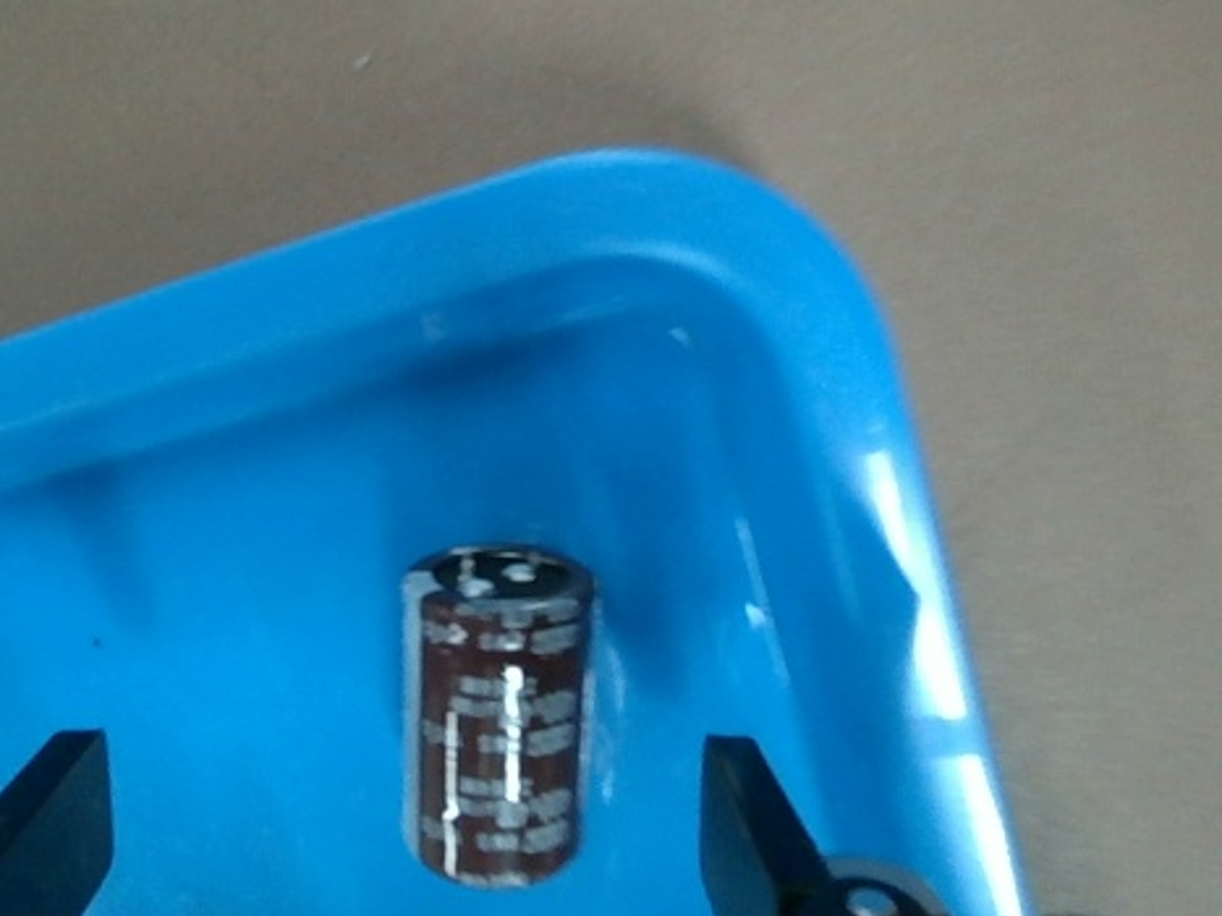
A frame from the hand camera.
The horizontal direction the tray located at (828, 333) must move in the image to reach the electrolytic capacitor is left.
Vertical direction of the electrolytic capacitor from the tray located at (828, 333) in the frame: down
